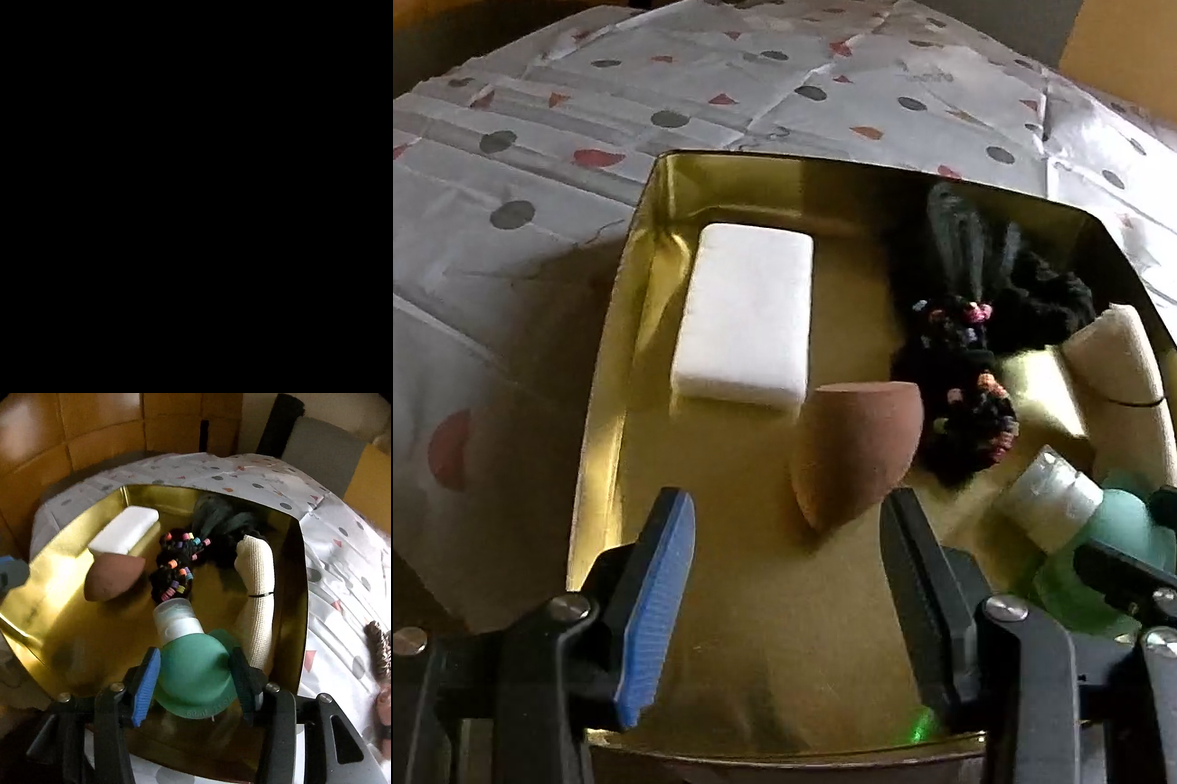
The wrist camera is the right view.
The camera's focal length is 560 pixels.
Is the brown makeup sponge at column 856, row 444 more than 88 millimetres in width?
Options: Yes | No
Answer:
No
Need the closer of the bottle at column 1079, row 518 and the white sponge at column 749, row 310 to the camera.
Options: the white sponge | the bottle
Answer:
the bottle
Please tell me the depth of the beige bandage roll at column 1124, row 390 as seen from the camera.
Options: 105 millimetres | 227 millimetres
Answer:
227 millimetres
